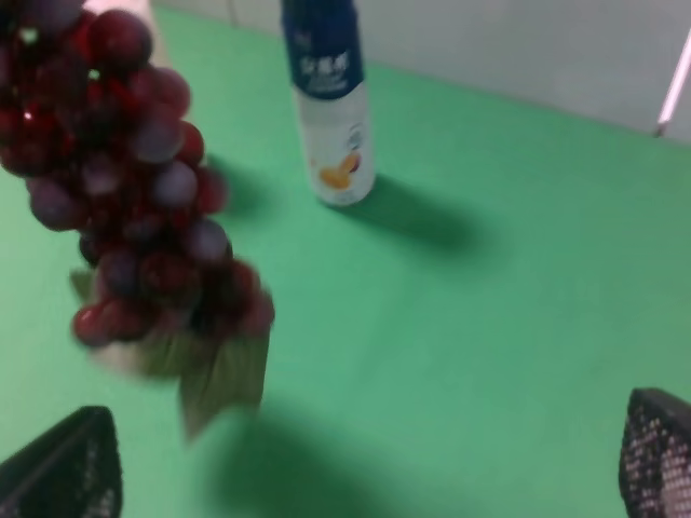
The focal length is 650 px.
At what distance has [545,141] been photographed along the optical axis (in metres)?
0.520

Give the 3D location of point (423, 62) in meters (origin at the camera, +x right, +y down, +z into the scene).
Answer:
(0.071, -0.178, 0.576)

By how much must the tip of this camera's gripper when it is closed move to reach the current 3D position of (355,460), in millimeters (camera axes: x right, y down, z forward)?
(2, 78, 241)

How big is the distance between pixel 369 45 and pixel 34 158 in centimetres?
42.6

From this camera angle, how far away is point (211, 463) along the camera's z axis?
36.5 centimetres

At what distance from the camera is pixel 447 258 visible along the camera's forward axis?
0.449m

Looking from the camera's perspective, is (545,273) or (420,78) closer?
(545,273)

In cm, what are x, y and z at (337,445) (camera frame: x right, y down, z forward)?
(-0.3, 10.2, 36.7)

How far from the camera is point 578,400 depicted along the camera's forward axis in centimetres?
37.7

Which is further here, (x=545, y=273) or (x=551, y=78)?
(x=551, y=78)

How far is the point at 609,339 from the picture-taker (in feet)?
1.317

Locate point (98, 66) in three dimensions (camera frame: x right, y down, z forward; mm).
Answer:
(-78, -63, 211)

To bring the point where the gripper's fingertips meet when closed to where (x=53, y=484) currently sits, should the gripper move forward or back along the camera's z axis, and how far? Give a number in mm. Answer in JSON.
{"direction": "back", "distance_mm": 25}

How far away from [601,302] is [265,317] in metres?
0.247

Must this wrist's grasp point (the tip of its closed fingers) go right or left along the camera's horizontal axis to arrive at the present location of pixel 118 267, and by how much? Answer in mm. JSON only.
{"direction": "left", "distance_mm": 86}

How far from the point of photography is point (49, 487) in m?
0.093

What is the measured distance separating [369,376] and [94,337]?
0.192 metres

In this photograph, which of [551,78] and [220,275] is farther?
[551,78]

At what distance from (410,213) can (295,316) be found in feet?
0.396

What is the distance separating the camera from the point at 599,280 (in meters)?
0.431

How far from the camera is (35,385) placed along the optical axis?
1.327ft

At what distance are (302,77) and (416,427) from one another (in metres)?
0.219

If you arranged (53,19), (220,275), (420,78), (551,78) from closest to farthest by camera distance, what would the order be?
(53,19)
(220,275)
(551,78)
(420,78)

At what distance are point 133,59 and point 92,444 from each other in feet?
0.477

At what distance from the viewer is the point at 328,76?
0.392 meters

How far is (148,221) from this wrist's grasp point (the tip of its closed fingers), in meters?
0.144

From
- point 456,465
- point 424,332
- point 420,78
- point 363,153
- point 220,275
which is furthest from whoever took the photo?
point 420,78
